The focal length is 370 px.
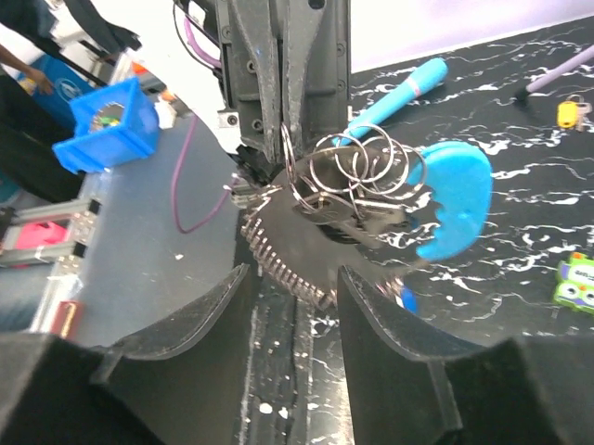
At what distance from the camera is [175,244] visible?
0.71 meters

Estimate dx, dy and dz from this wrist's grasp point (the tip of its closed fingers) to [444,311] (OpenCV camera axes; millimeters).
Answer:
(200, 96, 341)

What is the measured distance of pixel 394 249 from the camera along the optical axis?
0.55m

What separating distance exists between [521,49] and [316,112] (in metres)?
0.63

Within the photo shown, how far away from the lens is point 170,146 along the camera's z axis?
0.85 m

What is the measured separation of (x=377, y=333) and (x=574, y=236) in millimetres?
524

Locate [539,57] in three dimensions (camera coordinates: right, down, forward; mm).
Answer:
(410, -287, 609)

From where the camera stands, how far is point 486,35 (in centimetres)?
66.8

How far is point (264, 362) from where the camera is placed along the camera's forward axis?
0.55m

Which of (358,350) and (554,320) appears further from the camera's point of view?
(554,320)

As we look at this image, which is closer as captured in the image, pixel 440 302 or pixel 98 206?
pixel 440 302

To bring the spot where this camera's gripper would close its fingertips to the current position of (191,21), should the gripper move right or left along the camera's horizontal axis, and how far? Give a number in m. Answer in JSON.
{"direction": "left", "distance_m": 0.082}

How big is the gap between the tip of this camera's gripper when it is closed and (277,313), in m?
0.45

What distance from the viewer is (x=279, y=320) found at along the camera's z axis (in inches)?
22.52

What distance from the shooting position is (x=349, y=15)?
7.86 inches

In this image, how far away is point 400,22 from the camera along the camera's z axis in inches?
27.41

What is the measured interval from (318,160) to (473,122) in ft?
1.84

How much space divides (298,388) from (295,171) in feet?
1.50

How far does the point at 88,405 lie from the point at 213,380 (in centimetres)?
4.7

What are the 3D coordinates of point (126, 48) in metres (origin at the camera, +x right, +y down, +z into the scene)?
(-0.210, -0.218, 0.442)

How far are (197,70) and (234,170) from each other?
0.39 meters

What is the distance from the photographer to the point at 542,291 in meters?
0.46

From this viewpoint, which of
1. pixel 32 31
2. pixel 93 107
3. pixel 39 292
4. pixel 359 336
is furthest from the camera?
pixel 32 31

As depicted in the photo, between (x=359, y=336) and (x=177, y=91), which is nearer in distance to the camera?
(x=359, y=336)

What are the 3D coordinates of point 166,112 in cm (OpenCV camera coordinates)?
(-32.1, -27.9, 88.9)

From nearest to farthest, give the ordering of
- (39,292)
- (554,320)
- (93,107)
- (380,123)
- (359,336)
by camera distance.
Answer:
(359,336)
(554,320)
(380,123)
(39,292)
(93,107)

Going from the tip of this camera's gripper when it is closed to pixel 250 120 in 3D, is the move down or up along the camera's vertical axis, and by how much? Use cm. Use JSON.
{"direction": "up", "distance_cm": 7.7}
